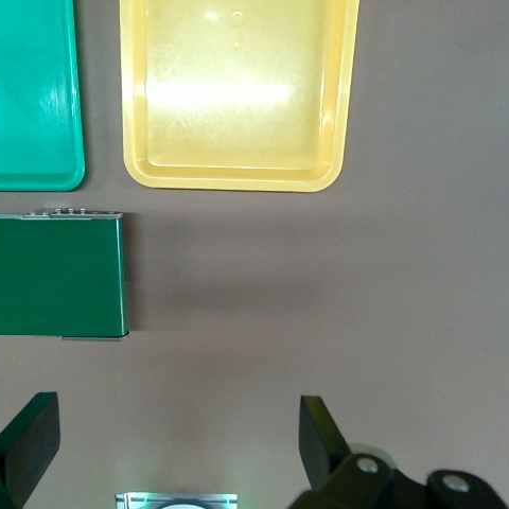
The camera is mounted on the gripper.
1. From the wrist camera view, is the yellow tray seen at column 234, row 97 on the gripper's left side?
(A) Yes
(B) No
B
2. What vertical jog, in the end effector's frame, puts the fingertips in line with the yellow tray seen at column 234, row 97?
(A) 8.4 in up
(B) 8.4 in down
A
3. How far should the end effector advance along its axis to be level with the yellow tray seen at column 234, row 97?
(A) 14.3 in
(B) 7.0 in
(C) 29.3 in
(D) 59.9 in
A
